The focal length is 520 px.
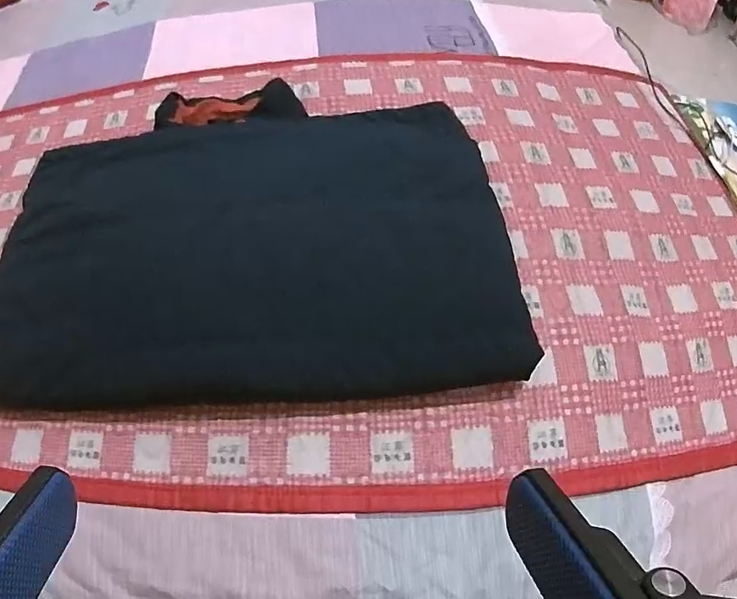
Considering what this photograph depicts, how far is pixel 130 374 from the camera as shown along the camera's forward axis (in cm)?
50.7

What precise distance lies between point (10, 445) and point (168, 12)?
0.924 m

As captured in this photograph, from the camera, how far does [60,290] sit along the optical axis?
0.541 metres

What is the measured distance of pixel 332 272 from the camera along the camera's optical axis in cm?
55.6

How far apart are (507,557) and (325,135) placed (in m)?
0.537

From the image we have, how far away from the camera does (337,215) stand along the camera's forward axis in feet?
1.932

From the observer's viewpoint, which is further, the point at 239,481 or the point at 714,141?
the point at 714,141

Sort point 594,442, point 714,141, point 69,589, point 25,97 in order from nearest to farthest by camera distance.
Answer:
1. point 69,589
2. point 594,442
3. point 25,97
4. point 714,141

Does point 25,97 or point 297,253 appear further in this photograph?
point 25,97

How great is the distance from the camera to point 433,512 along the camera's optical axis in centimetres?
48.1

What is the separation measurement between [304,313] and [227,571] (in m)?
0.274

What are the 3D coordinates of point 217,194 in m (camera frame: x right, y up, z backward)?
(-0.179, 0.128, -0.602)

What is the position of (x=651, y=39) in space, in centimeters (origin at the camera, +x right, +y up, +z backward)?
(125.3, 111.0, -180.1)

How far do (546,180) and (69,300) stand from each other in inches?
25.48

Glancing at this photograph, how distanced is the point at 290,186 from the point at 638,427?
495 mm

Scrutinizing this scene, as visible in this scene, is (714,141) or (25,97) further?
(714,141)

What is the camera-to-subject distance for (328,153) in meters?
0.630

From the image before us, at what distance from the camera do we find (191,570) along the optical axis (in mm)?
440

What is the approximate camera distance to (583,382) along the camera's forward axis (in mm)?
554

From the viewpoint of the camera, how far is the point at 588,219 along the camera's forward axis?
26.45 inches

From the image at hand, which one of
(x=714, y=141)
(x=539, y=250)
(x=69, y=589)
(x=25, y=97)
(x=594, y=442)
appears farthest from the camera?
(x=714, y=141)

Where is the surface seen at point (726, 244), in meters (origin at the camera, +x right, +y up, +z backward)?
(0.564, 0.090, -0.672)

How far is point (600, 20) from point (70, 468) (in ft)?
4.243
